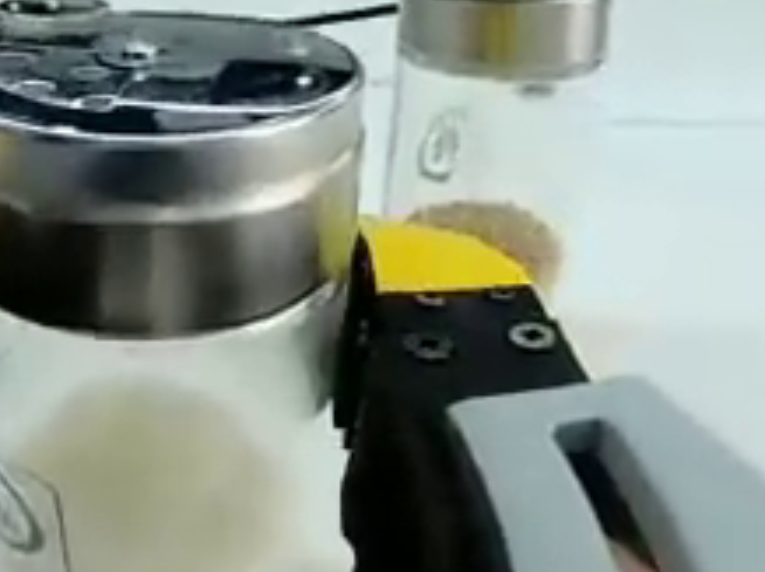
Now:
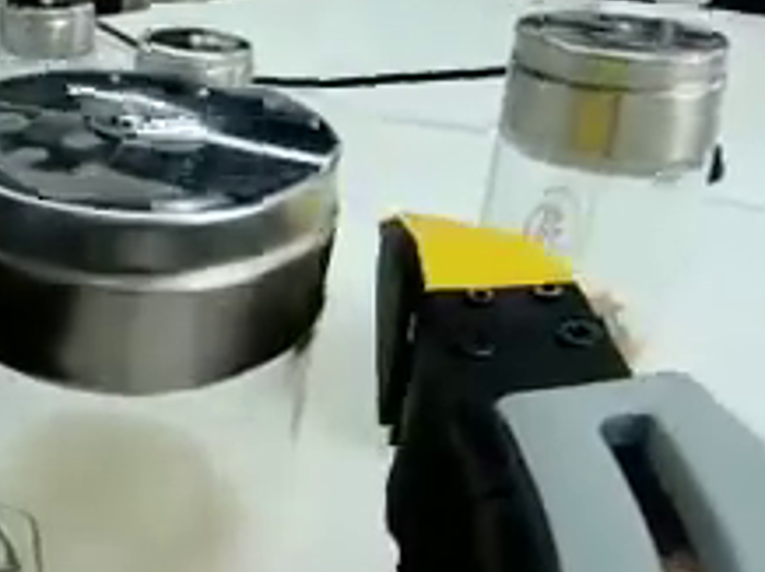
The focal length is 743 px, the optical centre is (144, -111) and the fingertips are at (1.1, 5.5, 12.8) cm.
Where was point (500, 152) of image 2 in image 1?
[402, 73]
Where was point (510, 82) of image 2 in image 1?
[405, 6]
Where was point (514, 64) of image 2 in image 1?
out of view
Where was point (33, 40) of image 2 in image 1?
out of view
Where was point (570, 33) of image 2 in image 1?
out of view
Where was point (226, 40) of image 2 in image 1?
[84, 1]
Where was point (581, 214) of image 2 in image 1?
[476, 132]
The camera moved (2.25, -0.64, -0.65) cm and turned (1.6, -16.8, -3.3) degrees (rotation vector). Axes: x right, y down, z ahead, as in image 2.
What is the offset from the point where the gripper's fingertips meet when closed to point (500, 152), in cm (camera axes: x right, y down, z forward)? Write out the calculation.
Same point in image 1: (402, 73)
Lens distortion: too large to triangulate
Estimated depth: about 14.4 cm
Right of the camera: about 7.9 cm
Down from the camera: about 5.9 cm
From the fingertips = (right, down, depth) - fingertips = (7.9, 5.9, 14.4) - (1.1, 5.5, 12.8) = (6.8, 0.4, 1.6) cm
Between the fingers? no
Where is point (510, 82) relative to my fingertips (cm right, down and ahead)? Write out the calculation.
Same point in image 1: (405, 6)
Lens distortion: too large to triangulate
Estimated depth: about 14.3 cm
Right of the camera: about 7.9 cm
Down from the camera: about 4.2 cm
From the fingertips = (right, down, depth) - fingertips = (7.9, 4.2, 14.3) - (1.1, 5.5, 12.8) = (6.8, -1.3, 1.5) cm
Between the fingers? no
